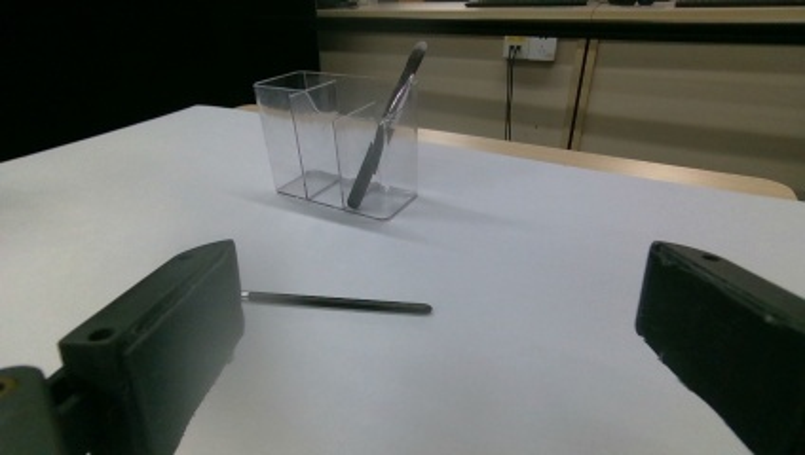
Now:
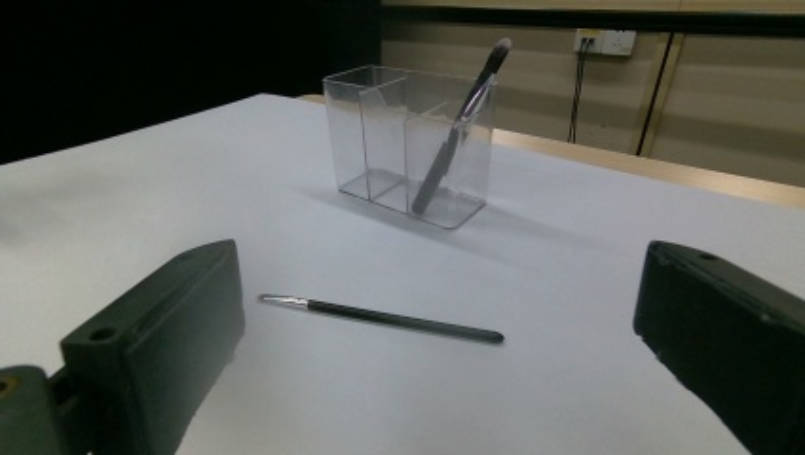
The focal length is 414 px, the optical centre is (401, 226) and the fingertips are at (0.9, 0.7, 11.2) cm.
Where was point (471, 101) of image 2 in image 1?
[395, 100]
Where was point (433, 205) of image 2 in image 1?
[367, 200]
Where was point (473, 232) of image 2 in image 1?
[407, 221]
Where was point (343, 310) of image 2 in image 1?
[288, 299]
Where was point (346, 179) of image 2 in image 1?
[284, 181]
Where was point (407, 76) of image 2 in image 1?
[335, 80]
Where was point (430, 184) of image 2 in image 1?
[362, 181]
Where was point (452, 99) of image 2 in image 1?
[379, 100]
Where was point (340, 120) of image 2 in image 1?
[273, 123]
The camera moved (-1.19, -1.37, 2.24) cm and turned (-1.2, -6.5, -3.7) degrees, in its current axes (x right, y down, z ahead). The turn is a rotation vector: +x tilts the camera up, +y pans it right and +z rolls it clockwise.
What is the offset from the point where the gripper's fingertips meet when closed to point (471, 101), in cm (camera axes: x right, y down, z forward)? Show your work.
Same point in image 1: (395, 100)
Lens distortion: small
Corrected for the turn = (395, 100) rotated by (1.2, 6.5, 3.7) degrees = (451, 91)
Parallax in x = 451 - 471 = -20 px
Pixels from centre = 451 - 401 = 50 px
Depth = (focal length * move right - pixels from centre * move ahead) / parallax = (414 * (-1.19) - 50 * 2.24) / (-20) = (-492.66 - 112) / (-20) = -604.66 / (-20) = 30.2 cm
Right of the camera = (x - centre x) * depth / focal length = (471 - 401) * 30.2 / 414 = 5.1 cm
Down from the camera = (y - centre y) * depth / focal length = (101 - 226) * 30.2 / 414 = -9.1 cm
Offset = (right, down, depth) - fingertips = (5.1, -9.1, 30.2) - (0.9, 0.7, 11.2) = (4.2, -9.8, 19.0) cm
Would closing now pinch that exact spot? no
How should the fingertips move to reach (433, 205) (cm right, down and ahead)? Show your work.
Same point in image 1: (367, 200)
Lens distortion: small
Corrected for the turn = (367, 200) rotated by (1.2, 6.5, 3.7) degrees = (416, 191)
Parallax in x = 416 - 433 = -17 px
Pixels from centre = 416 - 401 = 15 px
Depth = (focal length * move right - pixels from centre * move ahead) / parallax = (414 * (-1.19) - 15 * 2.24) / (-17) = (-492.66 - 33.6) / (-17) = -526.26 / (-17) = 31.0 cm
Right of the camera = (x - centre x) * depth / focal length = (433 - 401) * 31.0 / 414 = 2.4 cm
Down from the camera = (y - centre y) * depth / focal length = (205 - 226) * 31.0 / 414 = -1.6 cm
Offset = (right, down, depth) - fingertips = (2.4, -1.6, 31.0) - (0.9, 0.7, 11.2) = (1.5, -2.3, 19.8) cm
Would closing now pinch that exact spot? no
